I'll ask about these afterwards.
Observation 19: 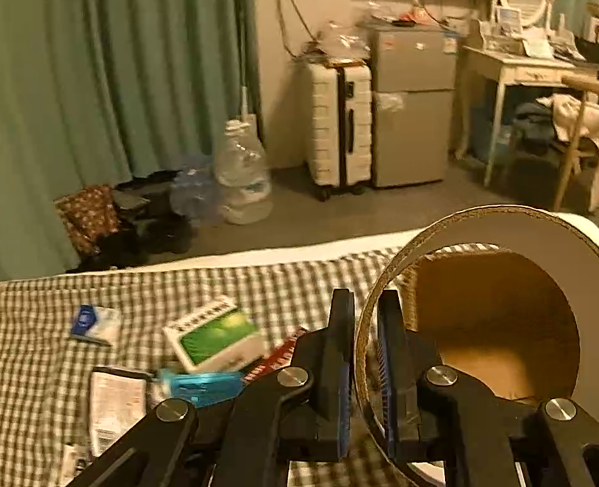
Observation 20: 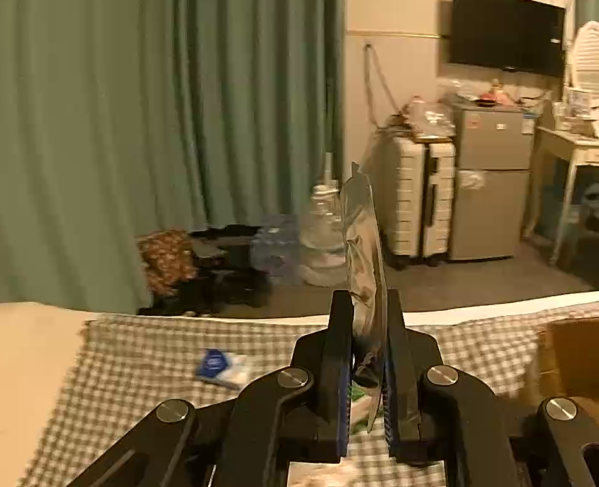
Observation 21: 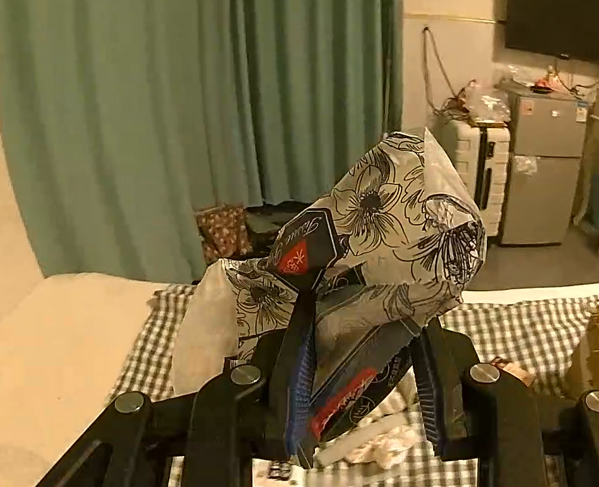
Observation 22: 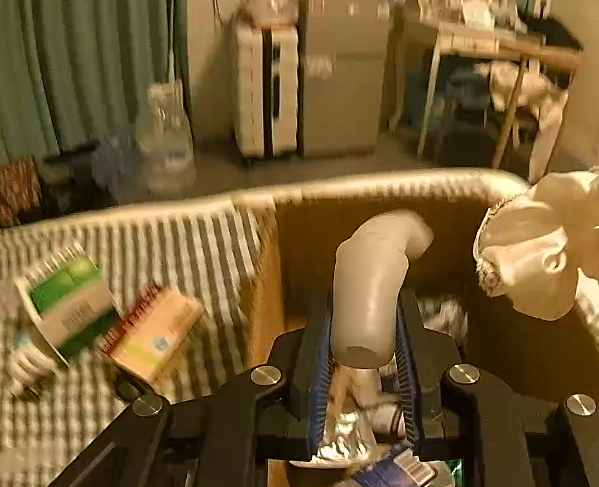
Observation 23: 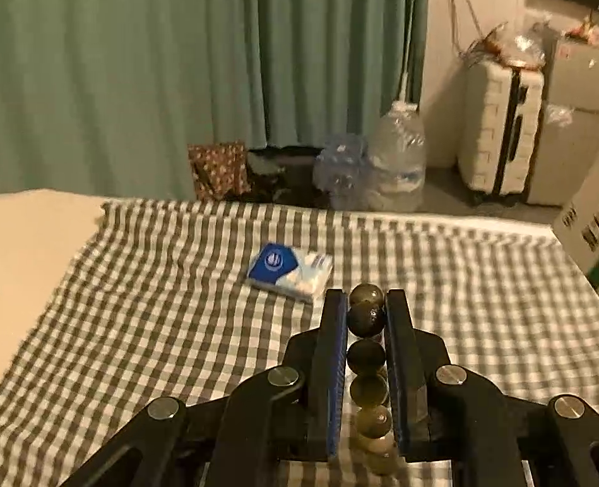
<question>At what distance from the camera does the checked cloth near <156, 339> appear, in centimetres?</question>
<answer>34.2</answer>
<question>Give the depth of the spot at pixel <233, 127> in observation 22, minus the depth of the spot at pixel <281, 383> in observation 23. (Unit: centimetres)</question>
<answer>172.4</answer>
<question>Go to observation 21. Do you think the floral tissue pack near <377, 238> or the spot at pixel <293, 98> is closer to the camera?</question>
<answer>floral tissue pack near <377, 238></answer>
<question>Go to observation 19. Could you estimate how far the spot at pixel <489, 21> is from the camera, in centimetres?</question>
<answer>159.1</answer>
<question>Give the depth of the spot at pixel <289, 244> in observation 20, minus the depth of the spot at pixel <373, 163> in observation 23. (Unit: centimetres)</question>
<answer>26.1</answer>
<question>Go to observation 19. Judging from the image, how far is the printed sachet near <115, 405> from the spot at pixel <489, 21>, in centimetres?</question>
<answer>214.3</answer>
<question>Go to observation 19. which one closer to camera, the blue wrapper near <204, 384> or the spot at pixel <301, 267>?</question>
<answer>blue wrapper near <204, 384></answer>
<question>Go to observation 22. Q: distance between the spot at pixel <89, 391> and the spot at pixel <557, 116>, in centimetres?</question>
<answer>173.6</answer>
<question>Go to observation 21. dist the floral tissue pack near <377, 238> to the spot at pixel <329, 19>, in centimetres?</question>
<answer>205.3</answer>
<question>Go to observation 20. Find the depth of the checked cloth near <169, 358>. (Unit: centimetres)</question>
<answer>58.5</answer>
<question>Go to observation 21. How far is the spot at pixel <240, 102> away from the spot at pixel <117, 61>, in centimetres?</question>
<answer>108.2</answer>
